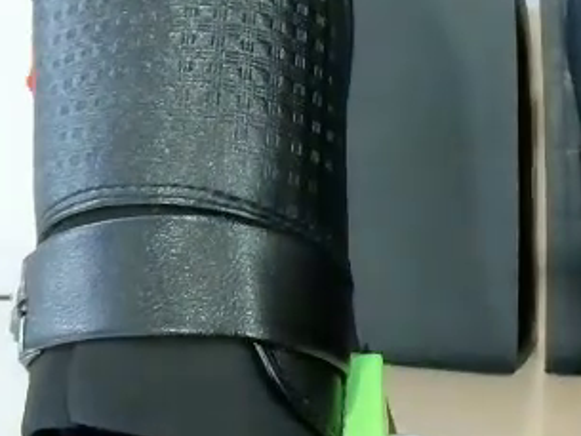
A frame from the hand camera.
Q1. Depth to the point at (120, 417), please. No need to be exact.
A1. 0.10 metres

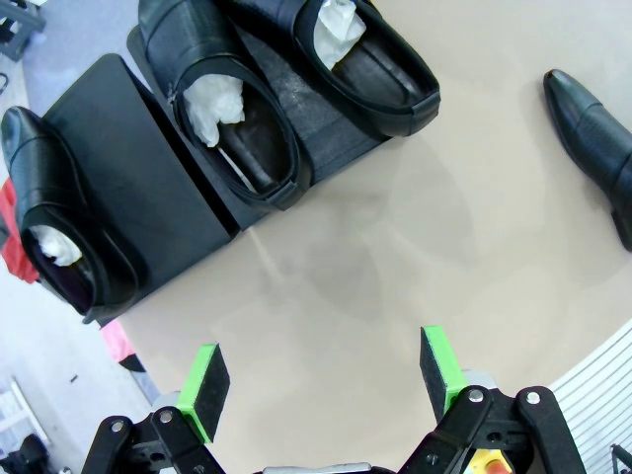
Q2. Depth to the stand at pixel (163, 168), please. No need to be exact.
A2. 0.33 metres

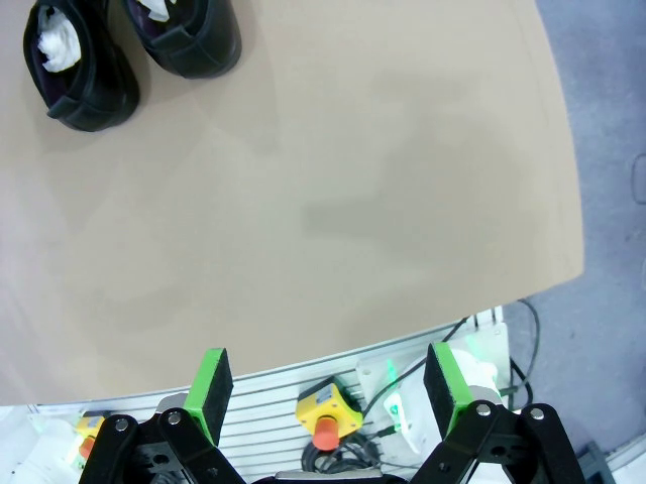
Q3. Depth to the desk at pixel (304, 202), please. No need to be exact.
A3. 0.33 metres

